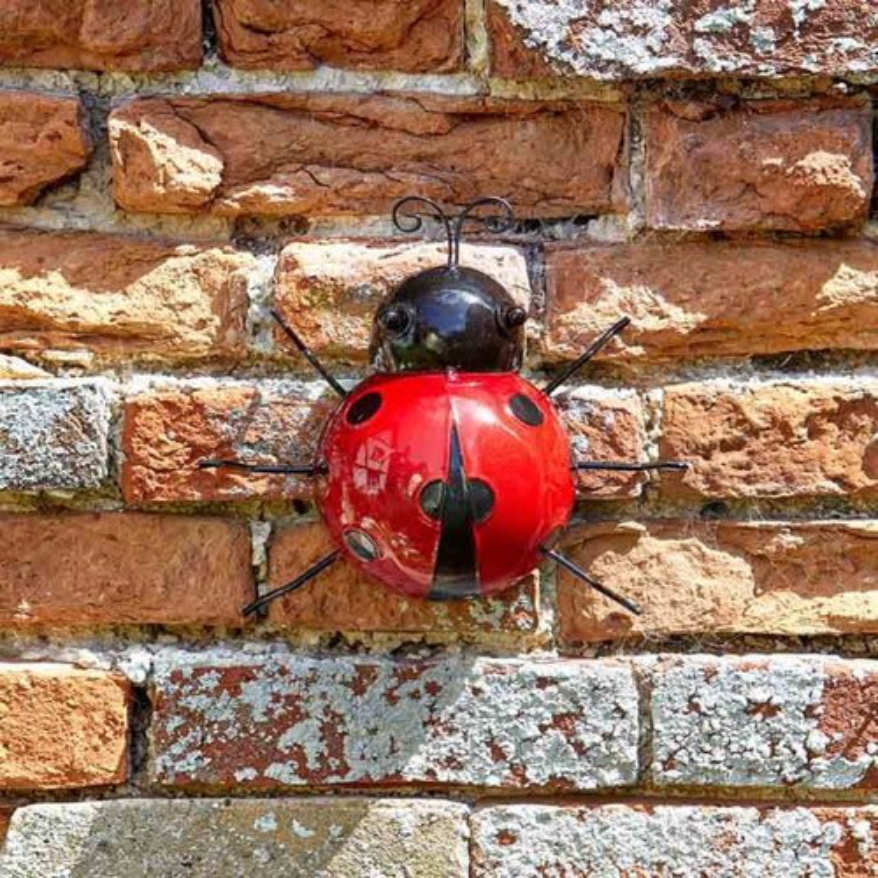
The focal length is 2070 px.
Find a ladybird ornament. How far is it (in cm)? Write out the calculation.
Position in the image: (446, 439)
Edge pixels: (432, 597), (471, 204)
Size in the image = √((471 − 432)² + (597 − 204)²) = 395 px
Actual size ≈ 16.5 cm
Distance = focal length × actual size ÷ size in the image = 2070 × 16.5 ÷ 395 = 86.5 cm
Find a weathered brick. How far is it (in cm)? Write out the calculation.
Position in the image: (362, 153)
Edge pixels: (113, 153), (618, 150)
Size in the image = √((618 − 113)² + (153 − 150)²) = 505 px
Actual size ≈ 22.8 cm
Distance = focal length × actual size ÷ size in the image = 2070 × 22.8 ÷ 505 = 93.5 cm
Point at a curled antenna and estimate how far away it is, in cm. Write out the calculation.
Position in the image: (455, 220)
Edge pixels: (394, 218), (513, 222)
Size in the image = √((513 − 394)² + (222 − 218)²) = 119 px
Actual size ≈ 5.4 cm
Distance = focal length × actual size ÷ size in the image = 2070 × 5.4 ÷ 119 = 93.9 cm
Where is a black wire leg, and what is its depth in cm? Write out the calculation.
Position in the image: (264, 467)
Edge pixels: (199, 462), (325, 471)
Size in the image = √((325 − 199)² + (471 − 462)²) = 126 px
Actual size ≈ 5.5 cm
Distance = focal length × actual size ÷ size in the image = 2070 × 5.5 ÷ 126 = 90.4 cm
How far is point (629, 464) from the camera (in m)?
0.91
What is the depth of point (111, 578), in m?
0.93
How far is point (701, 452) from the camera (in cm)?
92.5
